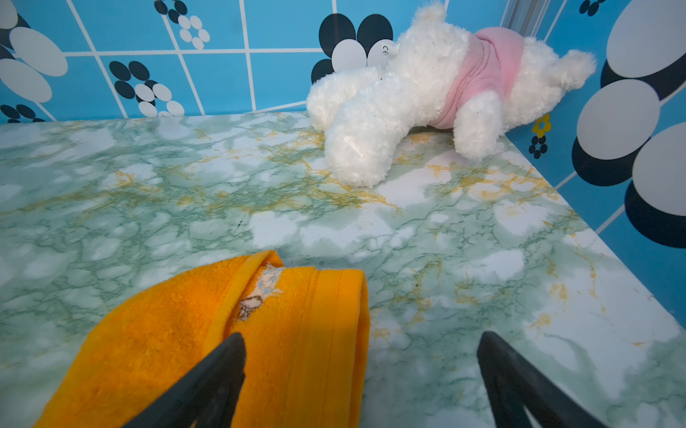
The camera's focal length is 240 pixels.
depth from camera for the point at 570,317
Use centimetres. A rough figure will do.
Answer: 18
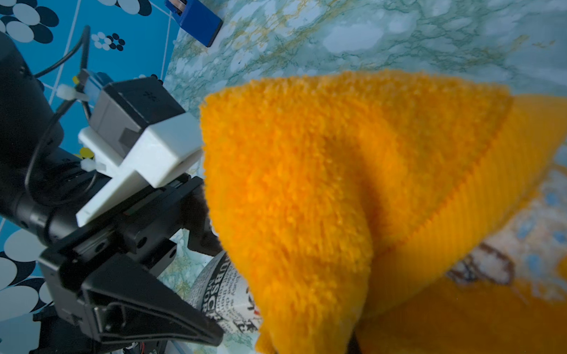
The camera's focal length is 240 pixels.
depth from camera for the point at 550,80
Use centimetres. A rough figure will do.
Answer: 17
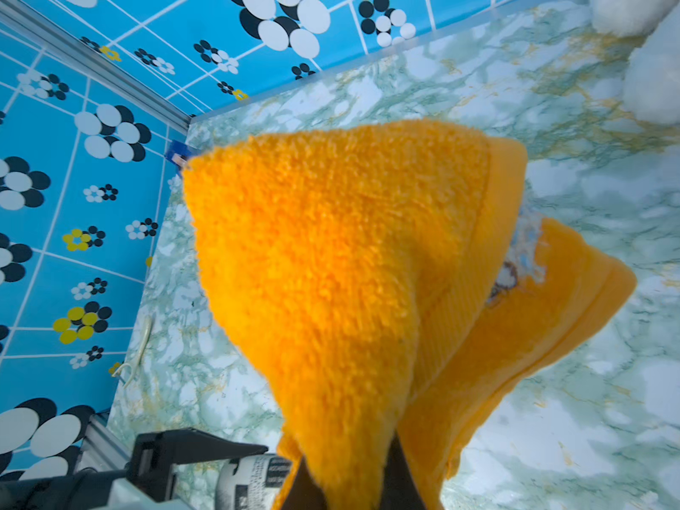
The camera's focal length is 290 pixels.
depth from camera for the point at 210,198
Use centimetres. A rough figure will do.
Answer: 7
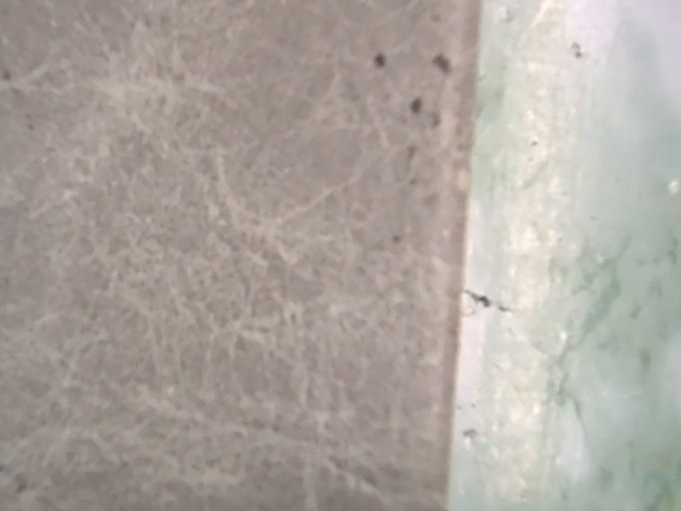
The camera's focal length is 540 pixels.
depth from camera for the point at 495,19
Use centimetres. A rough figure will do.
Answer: 11
